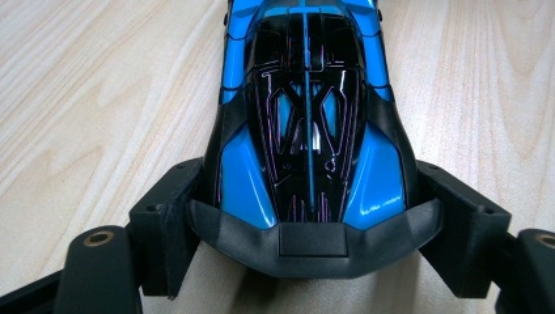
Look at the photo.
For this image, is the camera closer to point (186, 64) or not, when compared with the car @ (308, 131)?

No.

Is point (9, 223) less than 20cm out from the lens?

Yes.

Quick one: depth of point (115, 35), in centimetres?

Somewhere near 15.3cm.

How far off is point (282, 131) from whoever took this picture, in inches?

Around 3.1in.

